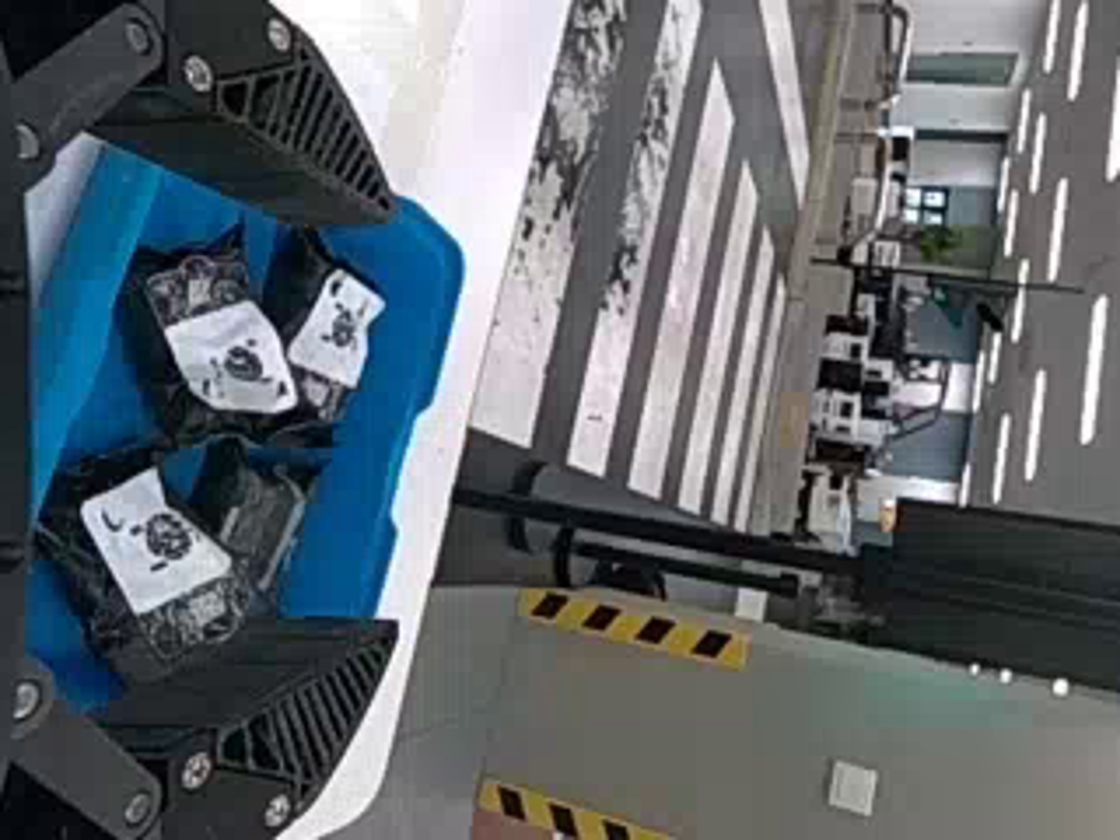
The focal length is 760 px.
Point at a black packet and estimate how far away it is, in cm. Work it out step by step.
Pixel: (197, 330)
Edges: (172, 254), (234, 432)
Apparent size = sqrt((234 - 172)^2 + (432 - 254)^2) = 188 px
True size ≈ 9.8 cm
Distance from the camera = focal length * true size / apparent size = 760 * 9.8 / 188 = 39.6 cm
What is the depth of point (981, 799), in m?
2.119
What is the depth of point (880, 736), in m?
2.223
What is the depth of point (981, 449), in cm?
821.3
